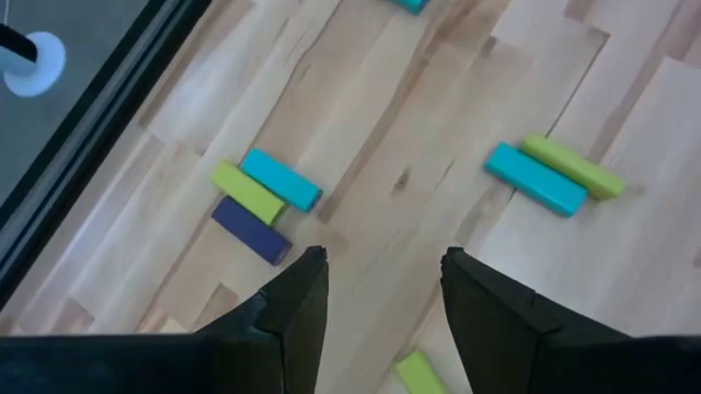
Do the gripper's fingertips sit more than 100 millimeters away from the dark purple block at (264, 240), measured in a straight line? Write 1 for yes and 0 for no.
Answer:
1
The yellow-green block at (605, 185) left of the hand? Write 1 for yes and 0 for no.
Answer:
0
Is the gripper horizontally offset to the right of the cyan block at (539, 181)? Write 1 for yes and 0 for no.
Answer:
0
